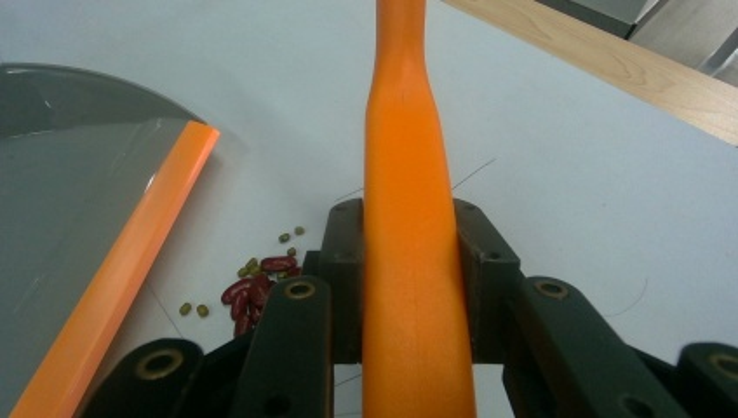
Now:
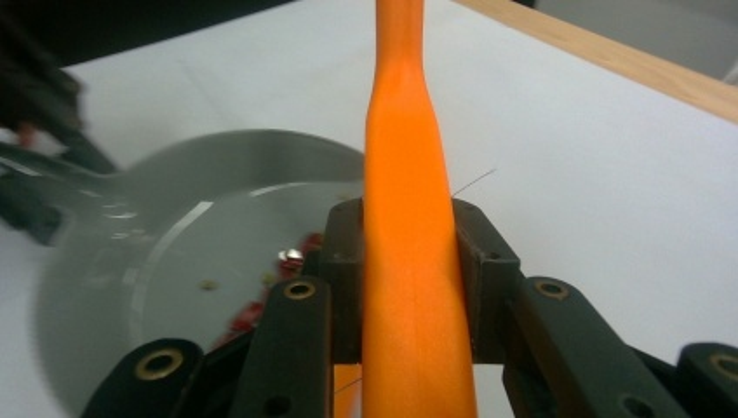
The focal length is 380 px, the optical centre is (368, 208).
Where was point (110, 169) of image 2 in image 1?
moved
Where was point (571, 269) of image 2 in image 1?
hidden
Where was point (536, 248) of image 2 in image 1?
hidden
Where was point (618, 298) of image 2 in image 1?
hidden
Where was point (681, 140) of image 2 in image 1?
[521, 85]
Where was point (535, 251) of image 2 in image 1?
hidden
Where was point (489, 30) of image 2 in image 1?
out of view
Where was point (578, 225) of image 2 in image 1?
hidden
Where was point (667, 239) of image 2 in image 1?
[484, 193]
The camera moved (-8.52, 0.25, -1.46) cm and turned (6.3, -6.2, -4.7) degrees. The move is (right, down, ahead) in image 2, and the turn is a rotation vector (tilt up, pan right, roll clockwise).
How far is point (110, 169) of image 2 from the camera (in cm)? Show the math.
Match in image 1: it moved, so can't triangulate
Estimated depth ≈ 20.0 cm
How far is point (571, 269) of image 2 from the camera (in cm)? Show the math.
Match in image 1: hidden, so can't triangulate
Estimated depth ≈ 20.4 cm
